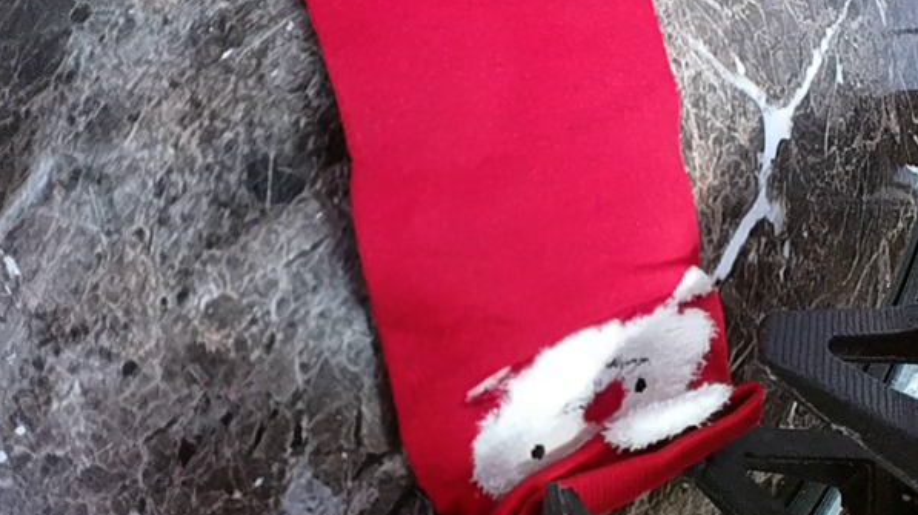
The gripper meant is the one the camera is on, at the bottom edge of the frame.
1. Tell me the up/down offset of the red fabric sock near [548, 314] relative to the end effector's line of sight in the wrist image. (Unit: cm) A rough figure will do.
up by 3
2. How far must the arm move sideways so the gripper is aligned with the red fabric sock near [548, 314]? (Unit: cm) A rough figure will do.
right by 1
3. Determine the axial distance between the fingertips and the red fabric sock near [548, 314]. (Unit: cm) A rough figure will do.
2
